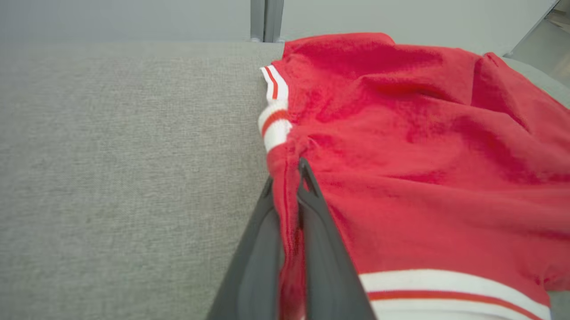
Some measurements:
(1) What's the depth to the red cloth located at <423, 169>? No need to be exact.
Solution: It's 15 centimeters away.
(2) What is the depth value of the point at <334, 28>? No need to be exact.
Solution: About 56 centimeters.
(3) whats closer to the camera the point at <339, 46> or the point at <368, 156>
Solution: The point at <368, 156> sits closer.
